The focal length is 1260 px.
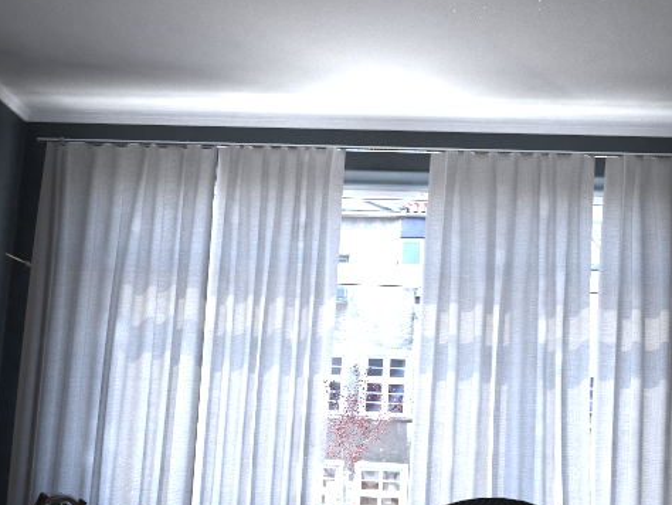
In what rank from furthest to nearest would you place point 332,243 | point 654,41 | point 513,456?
point 332,243 → point 513,456 → point 654,41

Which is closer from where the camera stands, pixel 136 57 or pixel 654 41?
pixel 654 41

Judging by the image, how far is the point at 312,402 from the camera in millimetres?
6260

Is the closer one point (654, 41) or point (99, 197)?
point (654, 41)

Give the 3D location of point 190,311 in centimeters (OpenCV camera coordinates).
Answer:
(-74, 31, 656)

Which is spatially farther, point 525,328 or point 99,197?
point 99,197

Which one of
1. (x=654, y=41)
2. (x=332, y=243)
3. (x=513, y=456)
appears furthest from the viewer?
(x=332, y=243)

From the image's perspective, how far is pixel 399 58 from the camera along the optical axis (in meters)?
5.99

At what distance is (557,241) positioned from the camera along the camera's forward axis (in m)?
6.32

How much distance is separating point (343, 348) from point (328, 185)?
2.90 ft

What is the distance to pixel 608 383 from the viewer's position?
6075mm

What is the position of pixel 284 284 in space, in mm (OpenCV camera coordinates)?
(-261, 166, 6485)

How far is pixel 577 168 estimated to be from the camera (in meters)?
6.33

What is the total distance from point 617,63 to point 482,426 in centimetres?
183

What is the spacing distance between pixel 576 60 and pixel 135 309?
2542 millimetres

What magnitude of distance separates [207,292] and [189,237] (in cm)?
30

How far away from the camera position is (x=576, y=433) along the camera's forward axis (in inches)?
236

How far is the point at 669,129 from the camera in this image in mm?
6523

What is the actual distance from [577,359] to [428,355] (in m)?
0.74

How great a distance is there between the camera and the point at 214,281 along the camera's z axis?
654 cm

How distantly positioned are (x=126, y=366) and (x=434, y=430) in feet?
5.30

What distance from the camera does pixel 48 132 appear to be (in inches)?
279

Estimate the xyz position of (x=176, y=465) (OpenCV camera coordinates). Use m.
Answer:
(-0.80, 1.08, 6.37)
